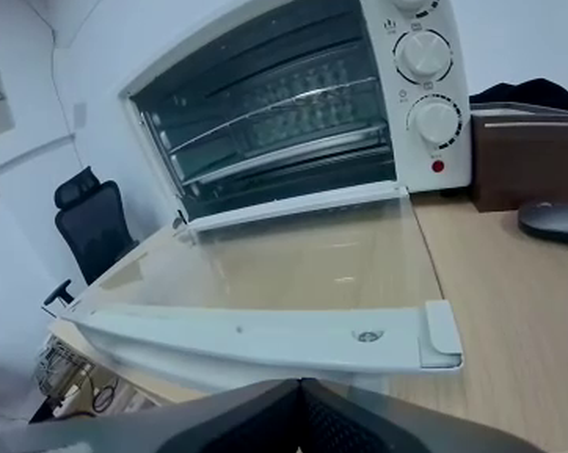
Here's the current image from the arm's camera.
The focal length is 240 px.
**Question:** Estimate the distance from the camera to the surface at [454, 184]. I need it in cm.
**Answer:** 21.6

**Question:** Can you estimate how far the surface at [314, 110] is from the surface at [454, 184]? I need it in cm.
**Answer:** 33.0

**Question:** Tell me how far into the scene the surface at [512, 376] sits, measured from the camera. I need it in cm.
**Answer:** 7.1

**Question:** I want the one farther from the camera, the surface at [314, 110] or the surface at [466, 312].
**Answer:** surface at [314, 110]

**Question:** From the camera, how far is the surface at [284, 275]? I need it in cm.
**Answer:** 21.8

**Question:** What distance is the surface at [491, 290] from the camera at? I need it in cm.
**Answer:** 12.1

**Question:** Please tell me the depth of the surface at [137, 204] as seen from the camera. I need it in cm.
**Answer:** 166.6

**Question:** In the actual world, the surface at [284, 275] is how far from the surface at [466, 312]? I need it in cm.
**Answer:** 15.2

